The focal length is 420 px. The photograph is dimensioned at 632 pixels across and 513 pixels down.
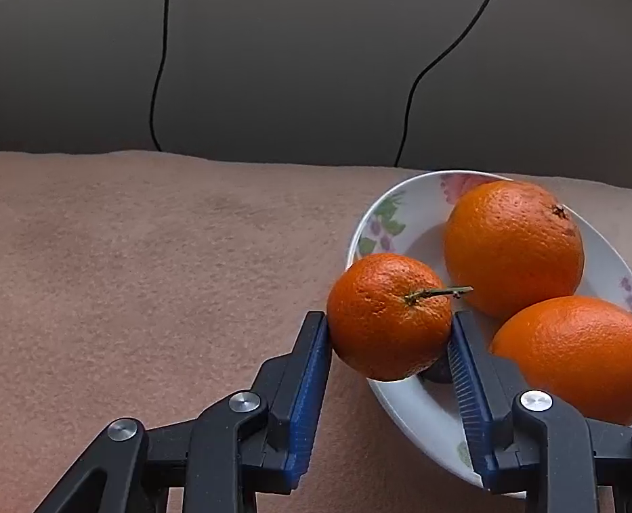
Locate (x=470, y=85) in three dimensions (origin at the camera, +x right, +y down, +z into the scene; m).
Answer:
(0.152, -0.172, 0.371)

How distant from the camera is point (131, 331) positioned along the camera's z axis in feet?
0.552

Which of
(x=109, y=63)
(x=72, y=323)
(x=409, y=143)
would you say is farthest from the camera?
(x=409, y=143)

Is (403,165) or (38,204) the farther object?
(403,165)

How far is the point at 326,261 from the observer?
0.692ft

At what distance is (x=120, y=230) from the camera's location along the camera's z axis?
0.645 ft

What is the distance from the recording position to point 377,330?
0.337ft

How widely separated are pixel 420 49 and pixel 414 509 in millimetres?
352

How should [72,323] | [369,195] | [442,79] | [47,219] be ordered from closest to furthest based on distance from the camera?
[72,323]
[47,219]
[369,195]
[442,79]

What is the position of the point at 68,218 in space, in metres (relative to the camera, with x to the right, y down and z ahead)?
(-0.133, -0.016, 0.194)

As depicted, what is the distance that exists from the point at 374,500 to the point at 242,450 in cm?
10.0

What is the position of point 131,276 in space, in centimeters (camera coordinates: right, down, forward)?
(-8.8, 1.1, 18.3)

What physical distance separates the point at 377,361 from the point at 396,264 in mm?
27

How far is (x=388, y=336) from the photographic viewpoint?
0.102m

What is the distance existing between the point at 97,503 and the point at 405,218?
0.591ft

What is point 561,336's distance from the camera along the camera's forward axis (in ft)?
0.429

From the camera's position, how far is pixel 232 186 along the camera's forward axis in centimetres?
23.0

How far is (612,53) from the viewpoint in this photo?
346 mm

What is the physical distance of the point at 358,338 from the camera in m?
0.105

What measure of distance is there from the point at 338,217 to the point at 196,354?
4.31 inches

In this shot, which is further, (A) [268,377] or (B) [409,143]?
(B) [409,143]

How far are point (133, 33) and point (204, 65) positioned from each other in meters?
0.070

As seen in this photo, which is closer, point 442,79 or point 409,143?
point 442,79
